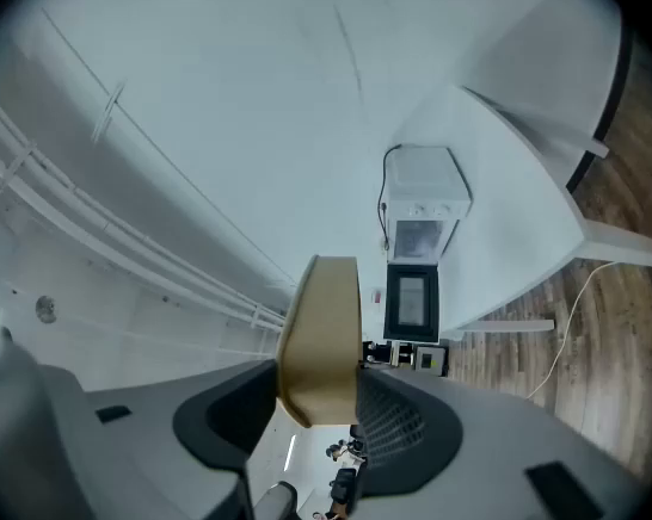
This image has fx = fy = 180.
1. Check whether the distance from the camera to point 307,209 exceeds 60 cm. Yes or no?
yes
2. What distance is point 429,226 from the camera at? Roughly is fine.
approx. 70 cm
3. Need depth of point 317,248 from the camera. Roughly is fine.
approx. 164 cm
